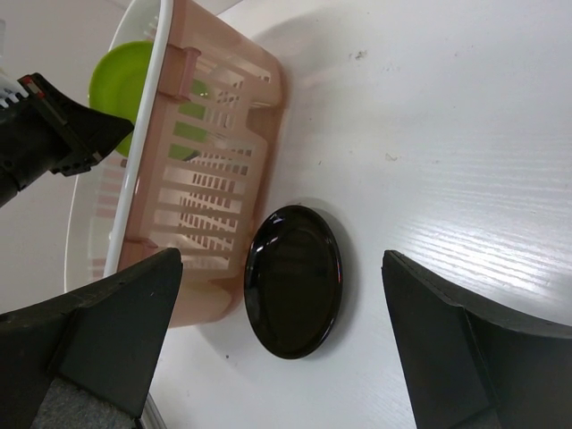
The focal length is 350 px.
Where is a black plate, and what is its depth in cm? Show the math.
Location: (292, 276)
Edge pixels: (293, 206), (293, 358)
Size in the image = 358 - 206 = 152 px
True size ≈ 14.6 cm
Depth = focal length × true size / size in the image = 350 × 14.6 / 152 = 33.6 cm
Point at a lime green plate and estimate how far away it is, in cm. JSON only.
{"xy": [118, 79], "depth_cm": 41.6}
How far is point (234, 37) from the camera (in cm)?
37.3
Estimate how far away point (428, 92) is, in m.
0.28
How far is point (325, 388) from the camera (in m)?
0.31
